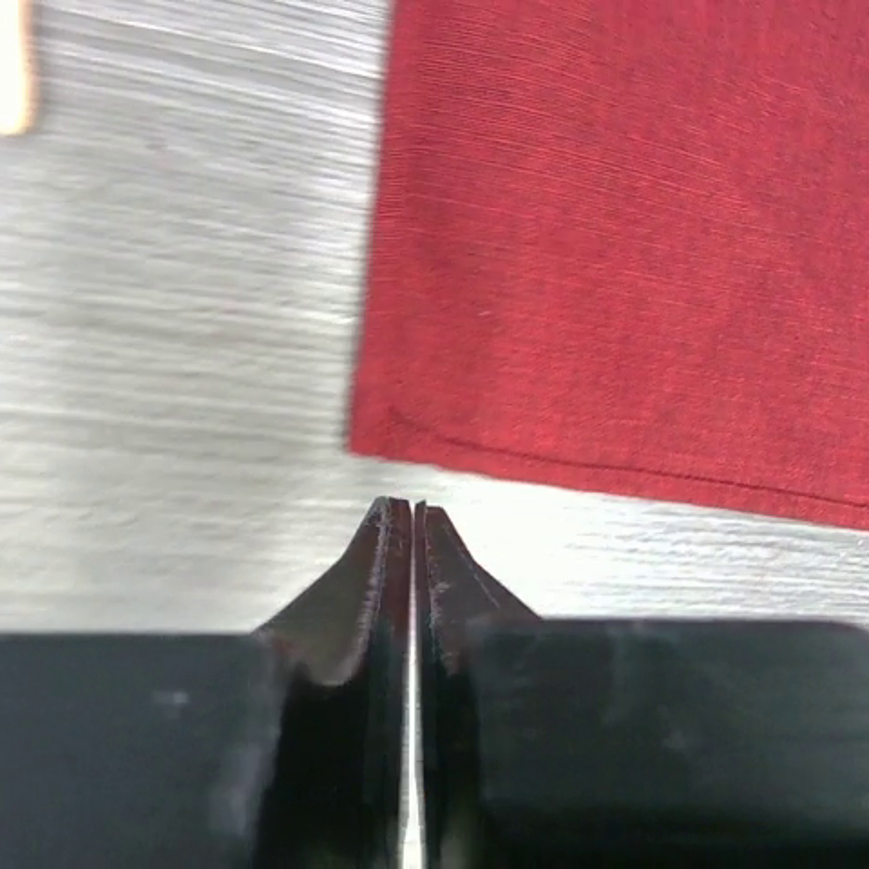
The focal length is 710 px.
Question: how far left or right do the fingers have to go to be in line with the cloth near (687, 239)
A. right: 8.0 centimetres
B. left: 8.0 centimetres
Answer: A

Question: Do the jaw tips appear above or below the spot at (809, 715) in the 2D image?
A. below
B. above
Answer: B

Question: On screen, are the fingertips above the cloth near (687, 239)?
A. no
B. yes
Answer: A

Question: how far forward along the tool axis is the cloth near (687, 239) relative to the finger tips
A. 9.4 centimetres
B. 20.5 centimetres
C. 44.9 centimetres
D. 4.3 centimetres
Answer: A

